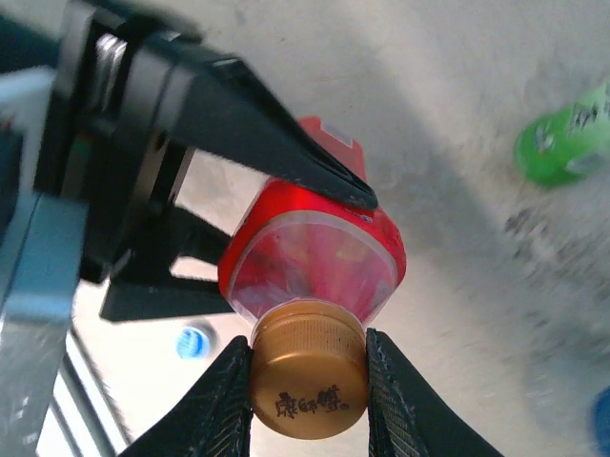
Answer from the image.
Input: Measure the gap from the fingertips to the orange cap seen at [307, 395]. (Unit: mm) Just the number.
Output: 12
